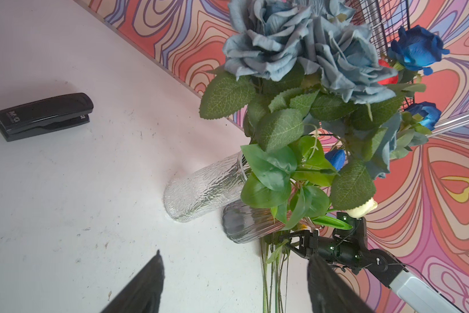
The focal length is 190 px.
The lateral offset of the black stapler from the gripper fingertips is 25.2 centimeters to the left.
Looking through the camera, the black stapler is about 25.3 centimeters away.
